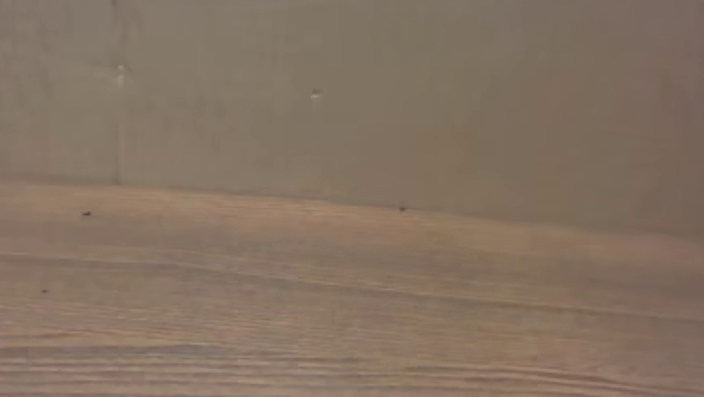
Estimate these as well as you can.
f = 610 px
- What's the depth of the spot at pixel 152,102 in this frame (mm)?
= 585
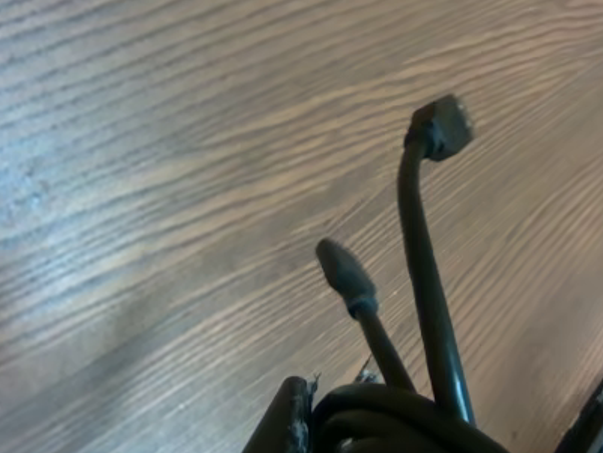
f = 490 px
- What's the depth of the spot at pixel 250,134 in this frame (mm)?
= 285
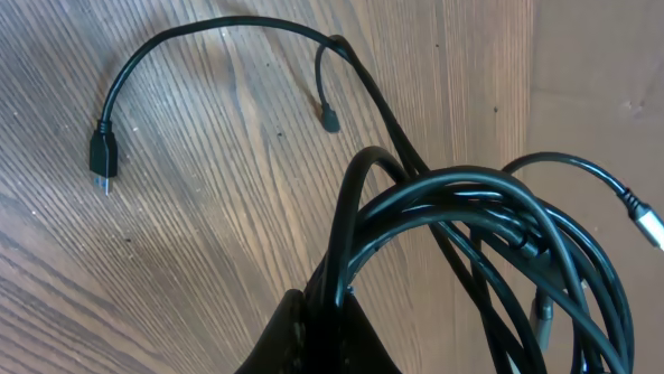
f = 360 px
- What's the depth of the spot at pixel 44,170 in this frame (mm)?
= 218
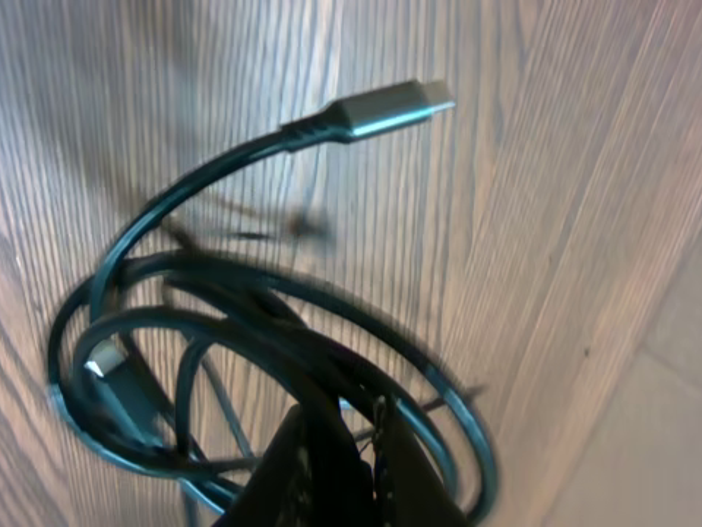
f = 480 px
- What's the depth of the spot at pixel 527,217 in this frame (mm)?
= 353
